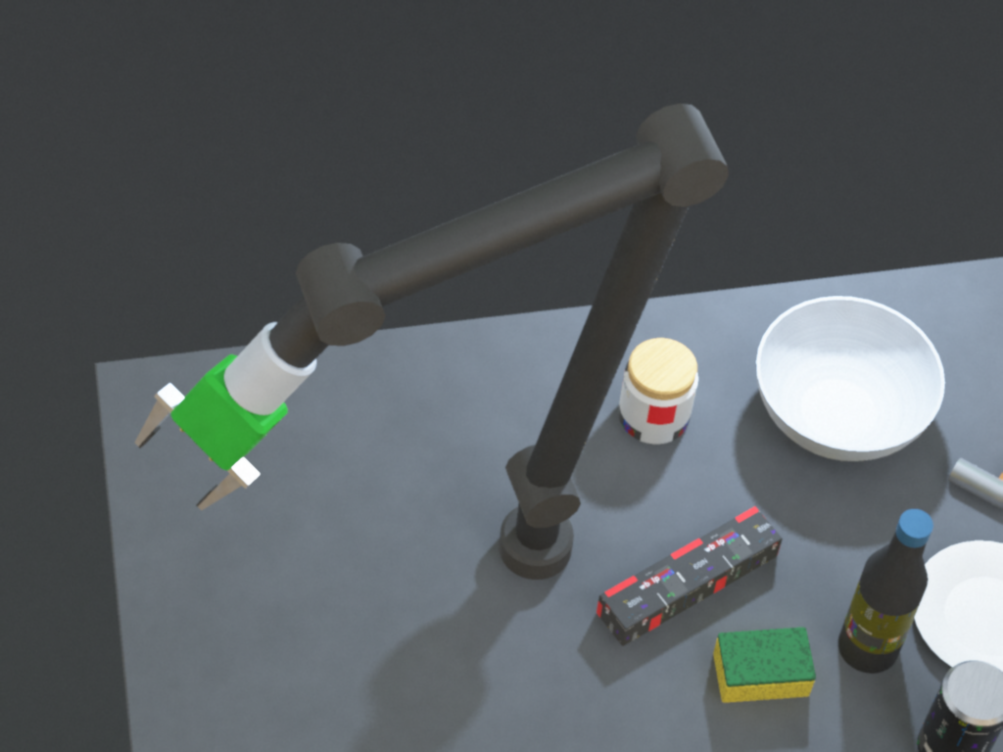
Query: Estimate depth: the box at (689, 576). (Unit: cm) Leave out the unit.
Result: 215
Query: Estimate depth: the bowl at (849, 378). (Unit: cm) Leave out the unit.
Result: 233
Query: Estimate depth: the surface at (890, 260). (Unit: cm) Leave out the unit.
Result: 356
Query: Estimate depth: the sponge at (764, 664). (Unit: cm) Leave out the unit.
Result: 209
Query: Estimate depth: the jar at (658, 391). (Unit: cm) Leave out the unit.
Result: 220
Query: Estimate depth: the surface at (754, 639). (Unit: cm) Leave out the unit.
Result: 211
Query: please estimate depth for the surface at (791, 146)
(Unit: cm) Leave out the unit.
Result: 369
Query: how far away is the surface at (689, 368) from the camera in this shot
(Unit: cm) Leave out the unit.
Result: 222
